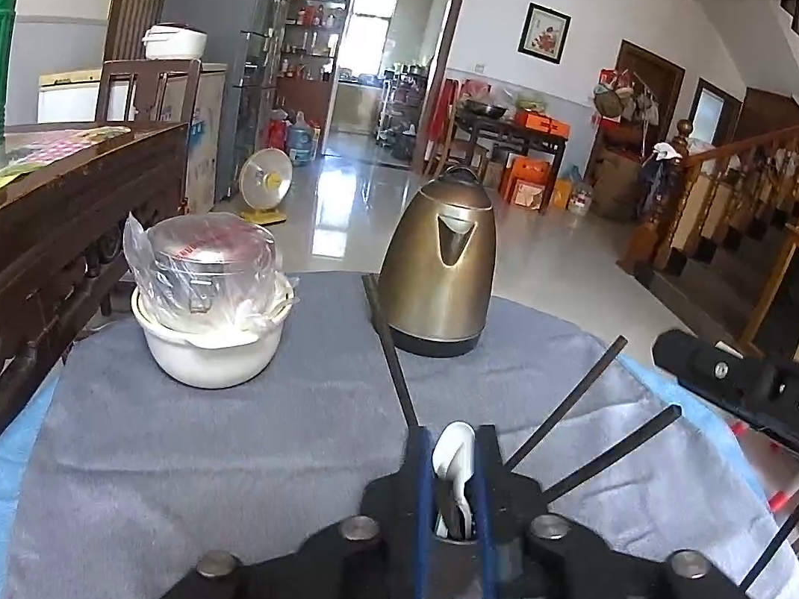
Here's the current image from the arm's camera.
- Would a person carrying the wrapped metal pot near (208,301) over to the bronze kettle near (443,264) have to move it toward the right or the left side of the photo?
- right
- Toward which side of the frame must the white spoon near (453,456) be moved to get to the wrapped metal pot near (208,301)? Say left or right.
- left
- Quick one: the bronze kettle near (443,264) narrower than 34 cm? (yes/no)
- yes
- The wrapped metal pot near (208,301) stays put; to reach it, must the white spoon near (453,456) move farther from the camera or closer to it?
- farther
- Would carrying the bronze kettle near (443,264) to the white spoon near (453,456) move it farther from the camera or closer to the camera?
- closer
